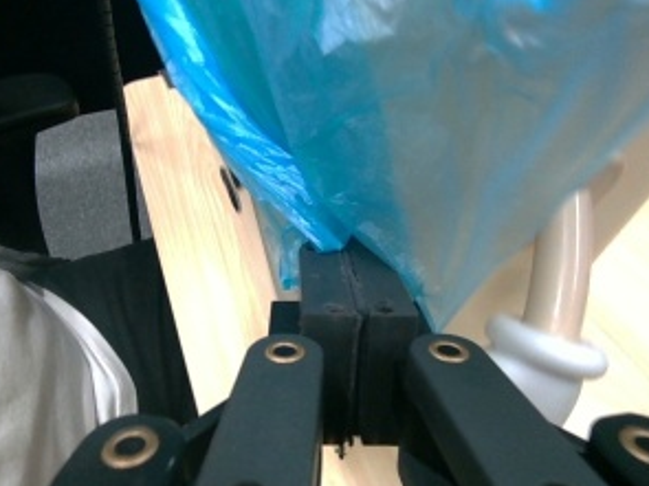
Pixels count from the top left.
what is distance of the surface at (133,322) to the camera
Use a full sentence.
The range from the camera to the surface at (133,322) is 43.6 cm.

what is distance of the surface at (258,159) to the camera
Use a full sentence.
The range from the camera to the surface at (258,159) is 11.7 cm.

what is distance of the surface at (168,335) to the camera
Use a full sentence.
The range from the camera to the surface at (168,335) is 43.8 cm.

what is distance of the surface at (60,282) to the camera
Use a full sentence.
The range from the camera to the surface at (60,282) is 45.8 cm.

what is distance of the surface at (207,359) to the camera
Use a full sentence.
The range from the camera to the surface at (207,359) is 33.7 cm.

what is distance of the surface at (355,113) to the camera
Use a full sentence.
The range from the camera to the surface at (355,113) is 9.6 cm.

